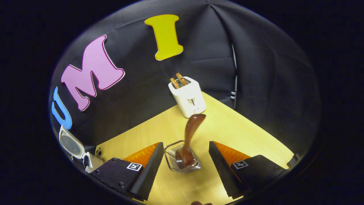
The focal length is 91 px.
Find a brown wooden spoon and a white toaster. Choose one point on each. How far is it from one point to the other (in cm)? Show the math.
Brown wooden spoon: pixel (191, 131), depth ≈ 16.4 cm
White toaster: pixel (189, 96), depth ≈ 36.7 cm
Gap in the image plane ≈ 9.2 cm
Depth gap = 36.7 - 16.4 = 20.3 cm
Distance = sqrt(gap in the image plane^2 + depth gap^2) = sqrt(9.2^2 + 20.3^2) = 22.3 cm
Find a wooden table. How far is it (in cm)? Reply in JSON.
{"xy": [241, 133], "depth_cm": 27.1}
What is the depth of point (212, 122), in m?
0.368
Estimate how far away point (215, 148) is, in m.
0.114
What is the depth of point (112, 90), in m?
0.331
